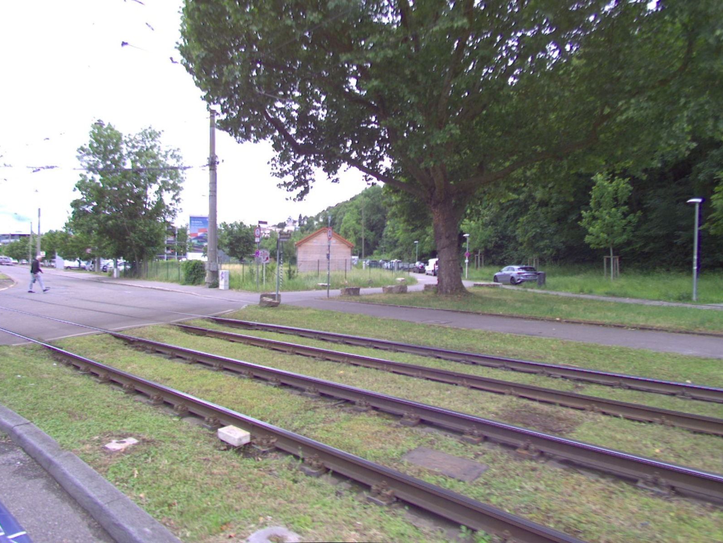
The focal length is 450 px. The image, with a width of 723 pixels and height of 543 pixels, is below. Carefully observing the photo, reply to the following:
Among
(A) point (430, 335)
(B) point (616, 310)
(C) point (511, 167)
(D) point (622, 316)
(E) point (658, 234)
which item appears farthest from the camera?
(E) point (658, 234)

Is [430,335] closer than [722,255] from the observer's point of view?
Yes

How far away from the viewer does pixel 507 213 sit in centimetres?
5074

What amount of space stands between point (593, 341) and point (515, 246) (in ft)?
127

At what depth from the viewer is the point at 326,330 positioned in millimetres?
10420

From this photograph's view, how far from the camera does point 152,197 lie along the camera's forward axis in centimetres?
4003

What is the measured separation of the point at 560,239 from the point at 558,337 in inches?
1290

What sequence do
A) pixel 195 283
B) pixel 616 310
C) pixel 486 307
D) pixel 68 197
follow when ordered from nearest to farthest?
pixel 616 310
pixel 486 307
pixel 195 283
pixel 68 197

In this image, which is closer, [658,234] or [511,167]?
[511,167]

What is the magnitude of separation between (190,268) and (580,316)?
85.5 feet

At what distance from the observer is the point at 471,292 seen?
18.2 meters

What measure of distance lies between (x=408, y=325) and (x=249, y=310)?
5.09 metres

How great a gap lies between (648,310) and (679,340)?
3842 mm

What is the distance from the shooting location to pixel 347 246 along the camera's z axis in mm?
46182

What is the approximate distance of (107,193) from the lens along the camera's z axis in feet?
134

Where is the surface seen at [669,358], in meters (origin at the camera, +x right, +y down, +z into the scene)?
(4.97, 1.36, 7.59)

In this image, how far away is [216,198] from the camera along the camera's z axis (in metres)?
28.1

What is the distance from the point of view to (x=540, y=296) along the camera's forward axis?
18.9m

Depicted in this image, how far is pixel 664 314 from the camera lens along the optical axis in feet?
40.5

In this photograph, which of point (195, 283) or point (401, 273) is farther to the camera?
point (401, 273)

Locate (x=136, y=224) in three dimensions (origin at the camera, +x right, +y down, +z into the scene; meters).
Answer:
(-20.73, -4.22, 40.47)

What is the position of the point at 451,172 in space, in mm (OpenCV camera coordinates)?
(3984, -4295, 20290)

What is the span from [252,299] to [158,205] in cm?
2819
